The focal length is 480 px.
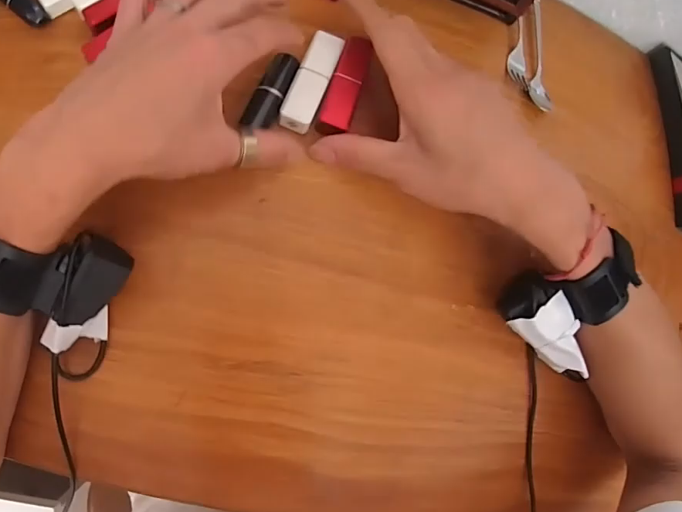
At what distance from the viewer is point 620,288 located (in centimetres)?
26.2

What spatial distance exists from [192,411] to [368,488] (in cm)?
12.8

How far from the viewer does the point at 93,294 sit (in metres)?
0.224

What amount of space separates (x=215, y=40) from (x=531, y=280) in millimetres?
224

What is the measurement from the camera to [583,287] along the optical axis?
268 millimetres

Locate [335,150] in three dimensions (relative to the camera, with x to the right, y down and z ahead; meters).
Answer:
(-0.002, -0.066, 0.297)

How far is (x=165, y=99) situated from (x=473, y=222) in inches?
8.72

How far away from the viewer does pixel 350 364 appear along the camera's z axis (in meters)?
0.295

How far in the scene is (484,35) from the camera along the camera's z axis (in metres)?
0.370

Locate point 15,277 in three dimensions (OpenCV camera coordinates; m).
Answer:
(-0.152, 0.006, 0.187)

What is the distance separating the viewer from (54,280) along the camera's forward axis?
0.700 ft

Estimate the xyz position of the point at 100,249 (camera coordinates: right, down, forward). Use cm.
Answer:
(-12.4, -0.6, 22.5)

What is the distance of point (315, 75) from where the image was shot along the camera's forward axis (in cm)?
29.9

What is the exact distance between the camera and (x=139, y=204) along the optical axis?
0.944ft

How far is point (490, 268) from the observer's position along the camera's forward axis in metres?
0.331

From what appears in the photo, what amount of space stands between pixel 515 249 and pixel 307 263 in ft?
0.522
